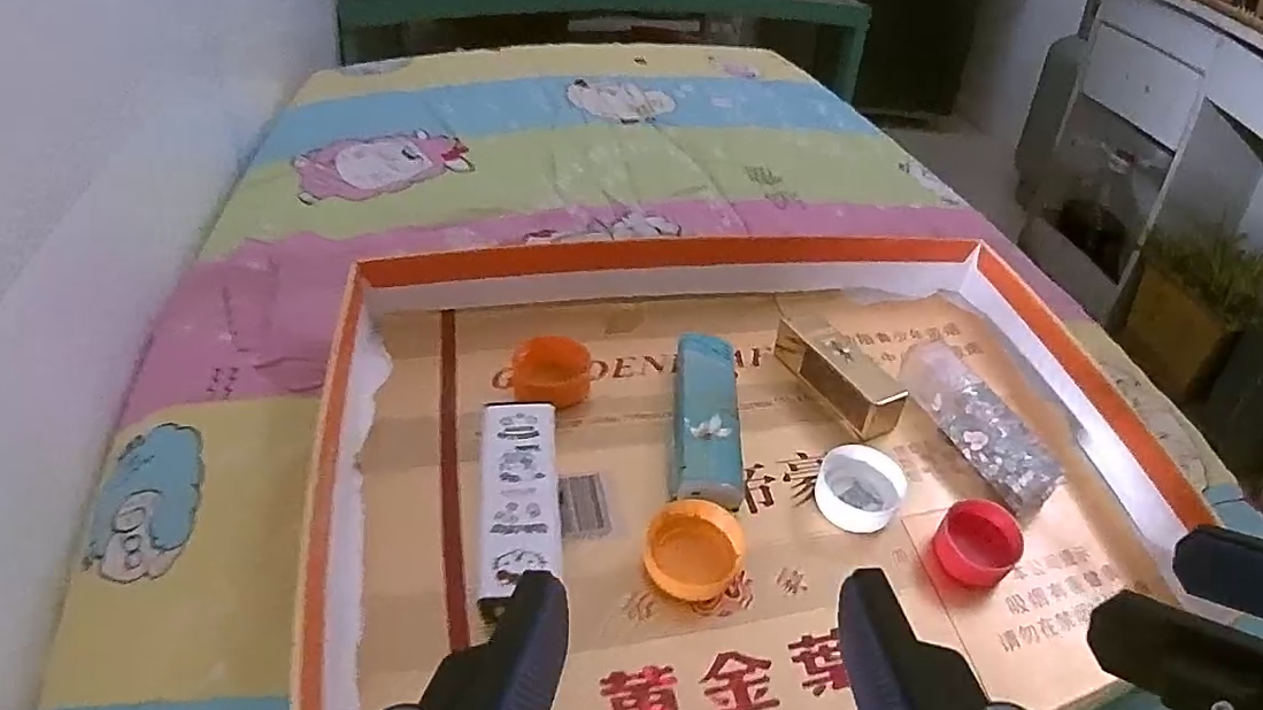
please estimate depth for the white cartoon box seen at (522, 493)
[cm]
approx. 21 centimeters
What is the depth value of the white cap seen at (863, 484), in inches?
approx. 9 inches
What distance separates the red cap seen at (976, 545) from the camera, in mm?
approx. 225 millimeters
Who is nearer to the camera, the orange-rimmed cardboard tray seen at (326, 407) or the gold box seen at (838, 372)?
the orange-rimmed cardboard tray
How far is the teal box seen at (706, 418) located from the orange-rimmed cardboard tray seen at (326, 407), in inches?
approx. 5 inches
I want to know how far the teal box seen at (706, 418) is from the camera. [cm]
approx. 24 centimeters
